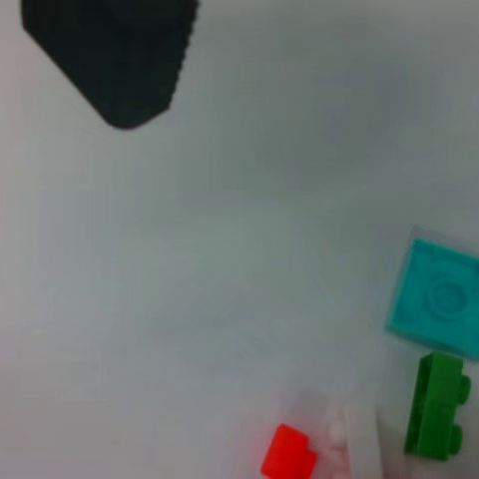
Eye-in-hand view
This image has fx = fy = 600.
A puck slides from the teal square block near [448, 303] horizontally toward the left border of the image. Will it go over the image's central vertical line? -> Yes.
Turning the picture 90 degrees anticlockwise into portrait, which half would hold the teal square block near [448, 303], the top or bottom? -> Top.
